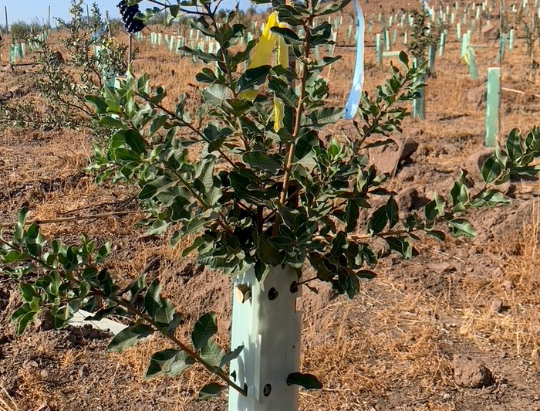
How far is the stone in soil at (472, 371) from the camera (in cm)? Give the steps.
Edges: (453, 371), (491, 371)
Physical span ≈ 14.6 cm
Span in pixels = 491 − 453 = 38 px
Focal length ≈ 580 px
Distance from the camera = focal length × physical span / span in pixels = 580 × 14.6 / 38 = 222.8 cm
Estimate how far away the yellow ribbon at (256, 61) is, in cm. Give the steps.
Edges: (285, 24), (274, 129)
Physical span ≈ 16.9 cm
Span in pixels = √((285 − 274)² + (129 − 24)²) = 106 px
Distance from the camera = focal length × physical span / span in pixels = 580 × 16.9 / 106 = 92.5 cm
